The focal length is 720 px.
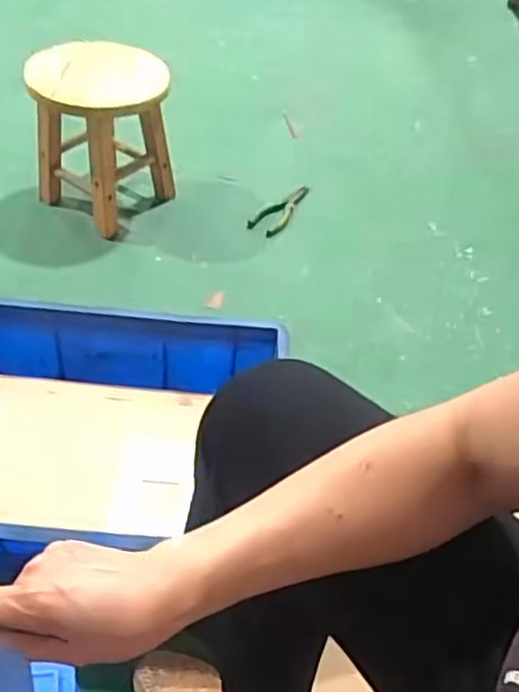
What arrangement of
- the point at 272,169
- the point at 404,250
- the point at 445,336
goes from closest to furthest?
the point at 445,336 → the point at 404,250 → the point at 272,169

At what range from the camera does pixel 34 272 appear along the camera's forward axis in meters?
1.44

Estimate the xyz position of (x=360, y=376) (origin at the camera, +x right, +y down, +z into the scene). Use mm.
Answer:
(179, 55, 1294)

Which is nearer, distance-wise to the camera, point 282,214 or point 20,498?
point 20,498

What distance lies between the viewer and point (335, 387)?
1.831ft

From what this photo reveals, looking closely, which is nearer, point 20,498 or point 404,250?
point 20,498

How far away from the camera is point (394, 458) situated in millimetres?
436

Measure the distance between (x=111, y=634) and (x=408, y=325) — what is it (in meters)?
1.06

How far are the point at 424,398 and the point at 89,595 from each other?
3.116ft

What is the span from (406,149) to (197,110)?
21.28 inches

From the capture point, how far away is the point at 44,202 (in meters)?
1.58

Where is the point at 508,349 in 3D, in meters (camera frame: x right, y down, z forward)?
(0.460, 0.010, 1.362)

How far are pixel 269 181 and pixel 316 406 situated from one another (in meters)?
1.25

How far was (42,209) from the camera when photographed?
5.016 ft

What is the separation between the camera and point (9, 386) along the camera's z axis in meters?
1.00

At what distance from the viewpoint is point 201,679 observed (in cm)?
78.9

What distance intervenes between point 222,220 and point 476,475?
1259 mm

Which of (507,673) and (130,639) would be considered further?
(130,639)

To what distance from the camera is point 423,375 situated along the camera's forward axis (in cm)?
130.1

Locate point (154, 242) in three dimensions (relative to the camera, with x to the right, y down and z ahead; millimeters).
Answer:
(-214, -208, 1504)

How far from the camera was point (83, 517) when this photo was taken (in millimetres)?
995

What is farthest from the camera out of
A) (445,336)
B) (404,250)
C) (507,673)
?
(404,250)

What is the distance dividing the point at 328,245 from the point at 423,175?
14.33 inches
